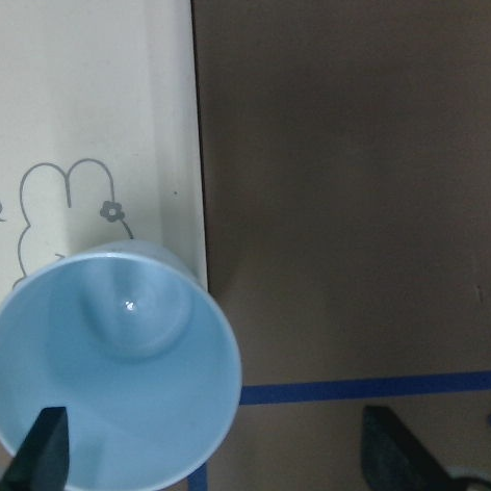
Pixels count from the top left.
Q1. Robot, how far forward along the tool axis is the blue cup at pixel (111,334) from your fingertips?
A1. Estimated 5.4 centimeters.

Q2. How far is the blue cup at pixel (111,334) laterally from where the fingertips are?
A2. Just about 4.4 centimeters to the left.

